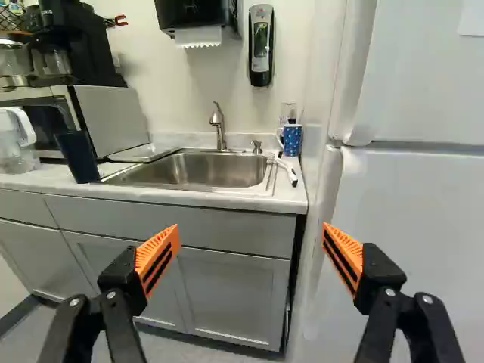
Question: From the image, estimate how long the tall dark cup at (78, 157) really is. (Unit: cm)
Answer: Somewhere around 17.9 centimetres.

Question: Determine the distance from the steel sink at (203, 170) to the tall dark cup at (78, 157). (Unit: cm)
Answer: They're about 51.6 centimetres apart.

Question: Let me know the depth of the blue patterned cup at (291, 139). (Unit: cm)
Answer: I'd say 82.0 centimetres.

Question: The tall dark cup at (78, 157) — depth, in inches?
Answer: It's roughly 23.3 inches from the lens.

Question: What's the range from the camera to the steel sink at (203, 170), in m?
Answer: Its depth is about 1.000 metres.

